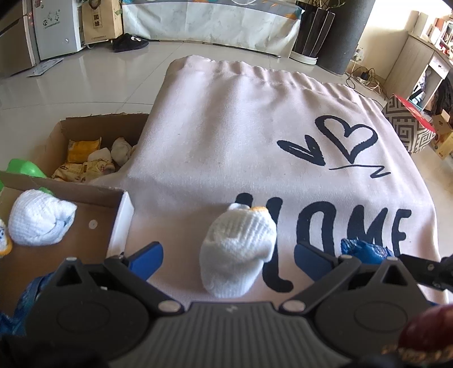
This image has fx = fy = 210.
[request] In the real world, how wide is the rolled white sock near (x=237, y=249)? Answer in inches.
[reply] 2.0 inches.
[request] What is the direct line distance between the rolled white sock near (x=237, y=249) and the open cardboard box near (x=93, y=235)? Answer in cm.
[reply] 13.6 centimetres.
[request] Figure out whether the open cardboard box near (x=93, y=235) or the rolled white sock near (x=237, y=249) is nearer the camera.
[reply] The rolled white sock.
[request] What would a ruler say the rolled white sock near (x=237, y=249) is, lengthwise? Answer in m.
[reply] 0.080 metres.
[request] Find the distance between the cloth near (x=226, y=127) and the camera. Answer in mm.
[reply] 224 millimetres.
